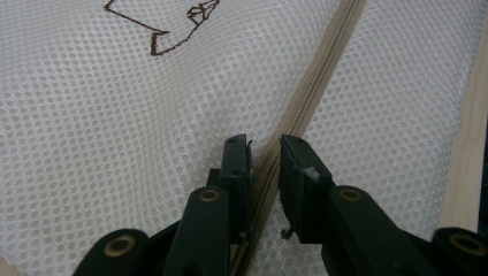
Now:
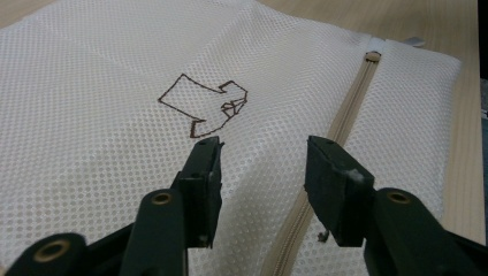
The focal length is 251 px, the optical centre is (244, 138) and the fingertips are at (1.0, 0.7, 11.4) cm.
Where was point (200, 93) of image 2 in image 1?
out of view
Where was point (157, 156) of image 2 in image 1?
[111, 81]
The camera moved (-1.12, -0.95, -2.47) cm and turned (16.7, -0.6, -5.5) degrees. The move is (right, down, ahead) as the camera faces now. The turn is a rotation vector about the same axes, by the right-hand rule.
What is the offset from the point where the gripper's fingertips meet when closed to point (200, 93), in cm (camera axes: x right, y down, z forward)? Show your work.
Same point in image 1: out of view, so can't triangulate
Depth by eye ≈ 20.2 cm
Right of the camera = (x - centre x) × depth / focal length = (200 - 244) × 20.2 / 251 = -3.5 cm
Down from the camera = (y - centre y) × depth / focal length = (93 - 138) × 20.2 / 251 = -3.6 cm
Offset = (right, down, depth) - fingertips = (-3.5, -3.6, 20.2) - (1.0, 0.7, 11.4) = (-4.5, -4.3, 8.8) cm
Between the fingers? no
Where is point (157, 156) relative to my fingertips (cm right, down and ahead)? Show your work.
Same point in image 1: (111, 81)
Lens distortion: small
Without the rotation = (111, 81) rotated by (-16.7, 0.6, 5.5) degrees = (121, 143)
Shift in x = 121 - 157 = -36 px
Pixels from centre = 121 - 244 = -123 px
Depth = (focal length × move right - pixels from centre × move ahead) / shift = (251 × (-1.12) - (-123) × (-2.47)) / (-36) = (-281.12 - 303.81) / (-36) = -584.93 / (-36) = 16.2 cm
Right of the camera = (x - centre x) × depth / focal length = (157 - 244) × 16.2 / 251 = -5.6 cm
Down from the camera = (y - centre y) × depth / focal length = (156 - 138) × 16.2 / 251 = 1.2 cm
Offset = (right, down, depth) - fingertips = (-5.6, 1.2, 16.2) - (1.0, 0.7, 11.4) = (-6.6, 0.5, 4.8) cm
Between the fingers? no
